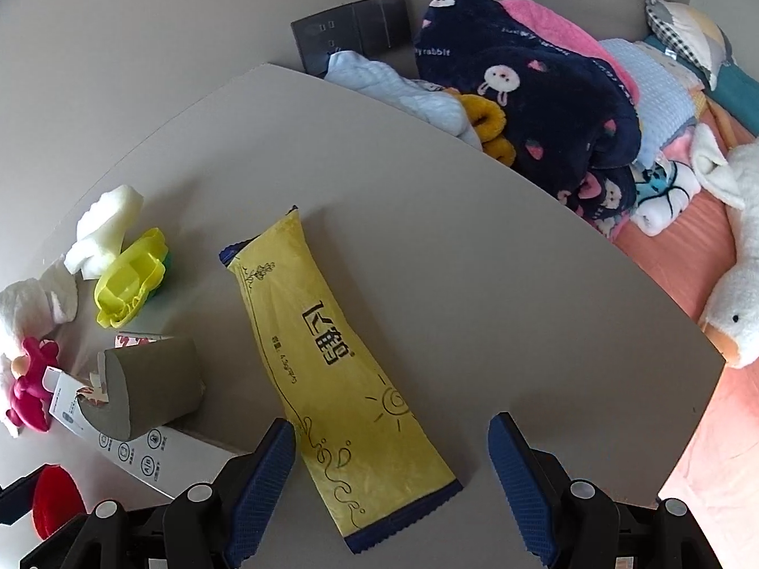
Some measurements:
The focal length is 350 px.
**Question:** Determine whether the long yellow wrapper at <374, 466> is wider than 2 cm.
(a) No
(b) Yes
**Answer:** (b)

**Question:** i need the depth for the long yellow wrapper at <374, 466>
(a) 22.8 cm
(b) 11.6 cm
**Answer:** (b)

